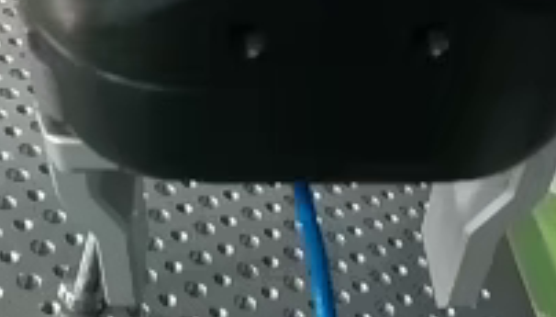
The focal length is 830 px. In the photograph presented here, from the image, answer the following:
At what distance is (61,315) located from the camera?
0.923ft

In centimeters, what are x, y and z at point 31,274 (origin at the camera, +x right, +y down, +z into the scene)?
(-8.8, 4.1, 29.3)

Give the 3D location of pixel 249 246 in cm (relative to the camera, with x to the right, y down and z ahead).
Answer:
(-1.2, 3.7, 35.0)

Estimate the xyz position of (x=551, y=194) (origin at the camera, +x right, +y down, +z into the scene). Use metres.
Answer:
(0.155, 0.021, 0.487)

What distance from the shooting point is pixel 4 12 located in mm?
452

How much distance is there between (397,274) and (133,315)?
0.13 metres

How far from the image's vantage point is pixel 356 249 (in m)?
0.38

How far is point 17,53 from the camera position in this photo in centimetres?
41.9

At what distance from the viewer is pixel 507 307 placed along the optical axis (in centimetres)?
37.7

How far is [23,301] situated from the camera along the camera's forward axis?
280 millimetres

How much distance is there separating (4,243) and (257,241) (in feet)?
0.35

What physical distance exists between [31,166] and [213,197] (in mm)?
80

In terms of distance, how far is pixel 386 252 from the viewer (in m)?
0.38

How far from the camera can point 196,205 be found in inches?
14.24

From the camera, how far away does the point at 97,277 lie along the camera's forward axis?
0.937 ft
